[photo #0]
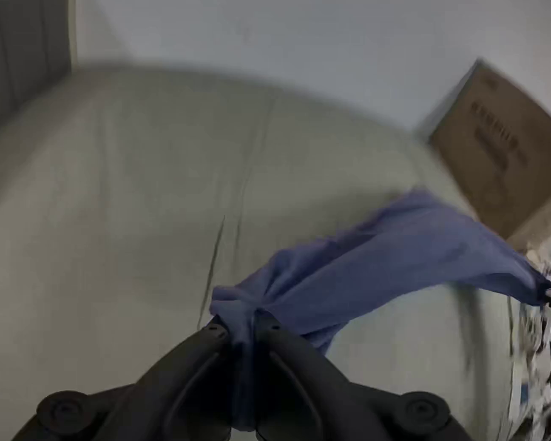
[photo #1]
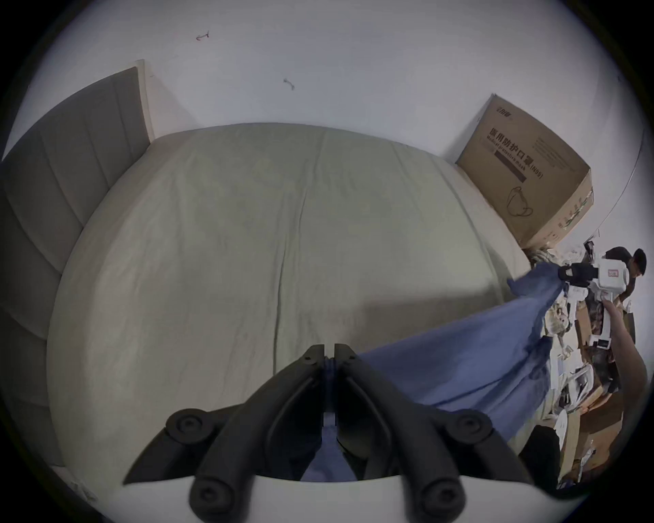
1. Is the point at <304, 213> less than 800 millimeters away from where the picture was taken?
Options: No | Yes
Yes
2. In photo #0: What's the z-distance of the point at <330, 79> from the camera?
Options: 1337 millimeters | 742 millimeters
742 millimeters
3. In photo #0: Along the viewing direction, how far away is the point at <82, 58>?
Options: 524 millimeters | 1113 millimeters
524 millimeters
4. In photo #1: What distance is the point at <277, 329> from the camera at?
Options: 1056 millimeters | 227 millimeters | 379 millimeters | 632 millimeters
227 millimeters
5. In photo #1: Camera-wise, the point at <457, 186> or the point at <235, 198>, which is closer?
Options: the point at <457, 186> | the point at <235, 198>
the point at <235, 198>
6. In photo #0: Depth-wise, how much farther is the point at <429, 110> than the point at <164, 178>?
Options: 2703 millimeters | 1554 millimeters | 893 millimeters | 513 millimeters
513 millimeters
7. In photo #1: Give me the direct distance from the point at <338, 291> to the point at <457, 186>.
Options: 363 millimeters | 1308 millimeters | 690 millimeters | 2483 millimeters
690 millimeters
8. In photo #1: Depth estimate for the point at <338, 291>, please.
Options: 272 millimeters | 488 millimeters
272 millimeters
